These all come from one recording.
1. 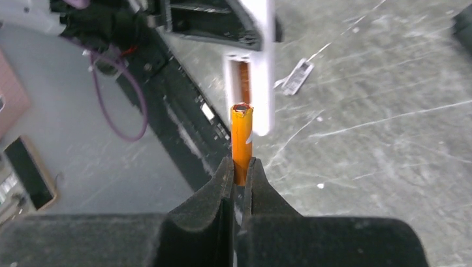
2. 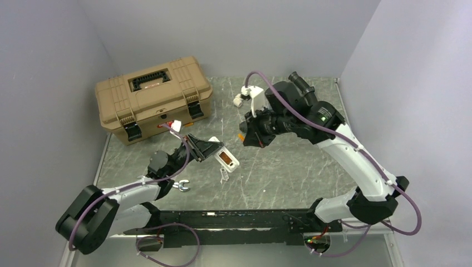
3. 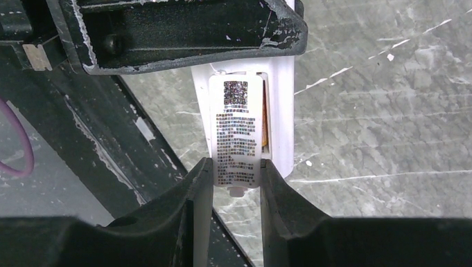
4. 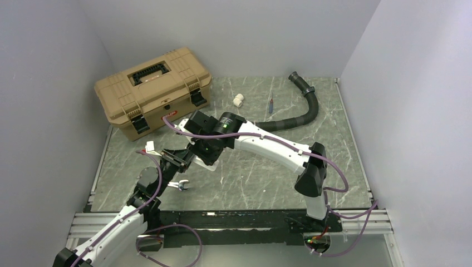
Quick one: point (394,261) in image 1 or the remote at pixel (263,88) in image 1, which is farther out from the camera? remote at pixel (263,88) in image 1
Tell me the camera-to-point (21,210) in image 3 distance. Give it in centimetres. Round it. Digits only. 41
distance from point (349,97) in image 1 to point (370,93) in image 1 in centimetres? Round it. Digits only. 3
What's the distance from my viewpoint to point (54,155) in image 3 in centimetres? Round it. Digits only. 37
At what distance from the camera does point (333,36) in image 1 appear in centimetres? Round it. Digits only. 42
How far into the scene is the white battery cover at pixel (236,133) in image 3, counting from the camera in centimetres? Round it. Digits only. 14
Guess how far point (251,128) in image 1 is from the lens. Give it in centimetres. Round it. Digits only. 13
